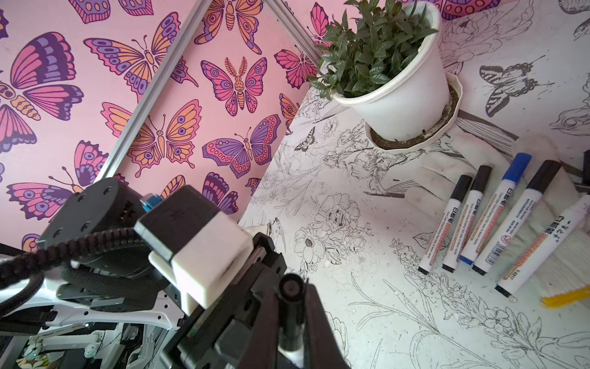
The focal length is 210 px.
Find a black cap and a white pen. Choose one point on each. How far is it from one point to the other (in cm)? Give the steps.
Black cap: at (484, 172), depth: about 26.9 cm
White pen: at (480, 233), depth: about 24.6 cm
Gap in the image plane: about 7.4 cm
Depth gap = 26.9 - 24.6 = 2.3 cm
Straight-line distance = sqrt(gap in the image plane^2 + depth gap^2) = sqrt(7.4^2 + 2.3^2) = 7.7 cm
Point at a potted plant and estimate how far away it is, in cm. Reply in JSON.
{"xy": [382, 76], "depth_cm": 27.9}
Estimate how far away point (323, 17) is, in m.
0.618
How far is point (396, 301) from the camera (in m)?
0.297
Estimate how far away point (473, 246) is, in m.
0.247
